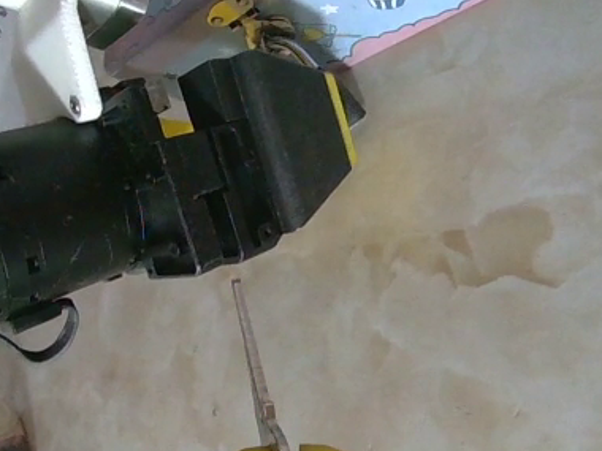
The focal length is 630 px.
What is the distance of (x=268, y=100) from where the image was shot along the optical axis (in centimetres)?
19.6

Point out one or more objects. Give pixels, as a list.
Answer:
- key [255, 367]

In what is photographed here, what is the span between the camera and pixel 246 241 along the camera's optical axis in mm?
195

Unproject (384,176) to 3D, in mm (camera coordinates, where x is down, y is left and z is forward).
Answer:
(-19, -33, 251)

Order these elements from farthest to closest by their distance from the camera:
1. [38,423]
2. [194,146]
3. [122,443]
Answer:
1. [38,423]
2. [122,443]
3. [194,146]

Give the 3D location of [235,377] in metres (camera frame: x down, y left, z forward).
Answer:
(0.071, 0.031, 0.286)

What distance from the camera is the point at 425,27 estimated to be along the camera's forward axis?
0.25m

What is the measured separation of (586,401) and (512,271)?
0.04 metres

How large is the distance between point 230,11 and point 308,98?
6.0 centimetres

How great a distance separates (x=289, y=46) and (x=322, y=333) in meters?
0.12

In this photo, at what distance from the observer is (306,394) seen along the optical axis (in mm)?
252

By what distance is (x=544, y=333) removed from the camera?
189 mm

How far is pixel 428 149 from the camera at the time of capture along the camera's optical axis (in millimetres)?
239

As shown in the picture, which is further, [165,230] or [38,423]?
[38,423]

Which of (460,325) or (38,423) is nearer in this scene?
(460,325)

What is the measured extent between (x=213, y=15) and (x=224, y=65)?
6.4cm

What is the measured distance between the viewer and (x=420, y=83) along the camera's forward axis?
250mm

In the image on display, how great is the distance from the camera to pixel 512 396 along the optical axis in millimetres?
191
